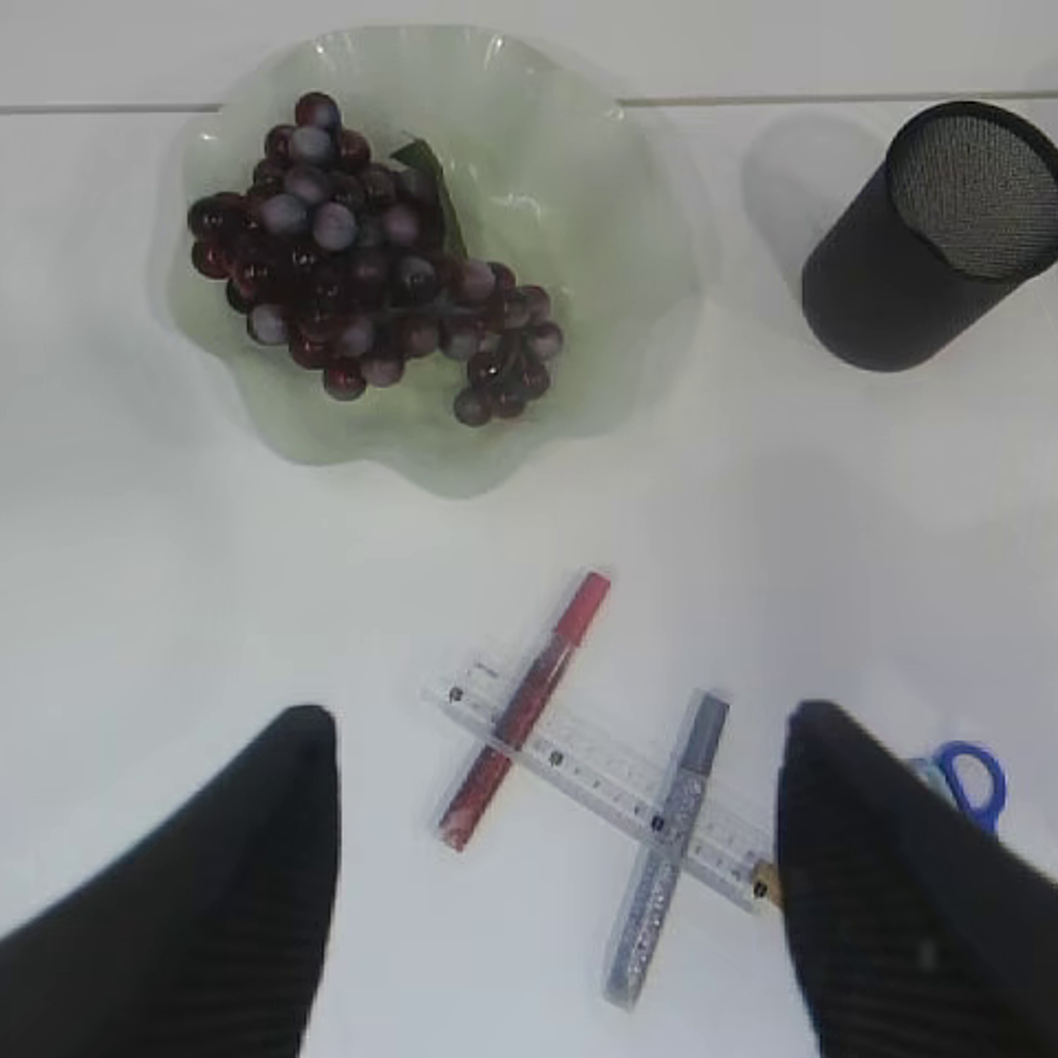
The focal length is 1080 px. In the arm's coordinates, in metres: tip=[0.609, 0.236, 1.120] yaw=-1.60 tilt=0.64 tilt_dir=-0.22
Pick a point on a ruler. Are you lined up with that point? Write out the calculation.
Ruler: pixel (596, 772)
Spot straight below the gripper: (433, 779)
Error right in the image ≈ 0.070 m
Error up in the image ≈ 0.003 m
Image right, in the arm's axes = (cos(yaw), sin(yaw)) = (cos(-1.60), sin(-1.60)) = (-0.029, -1.000)
Image up, in the arm's axes = (-sin(yaw), cos(yaw)) = (1.000, -0.029)
Move = error right × image right + error up × image up = 0.070 × (-0.029, -1.000) + 0.003 × (1.000, -0.029) = (0.001, -0.070) m
New position = tip + move = (0.609, 0.236) + (0.001, -0.070) = (0.610, 0.166) m
Distance to move = √(0.001² + (-0.070)²) = 0.070 m
Lined up (within 0.02 m)? 0.070 ≥ 0.02, so no
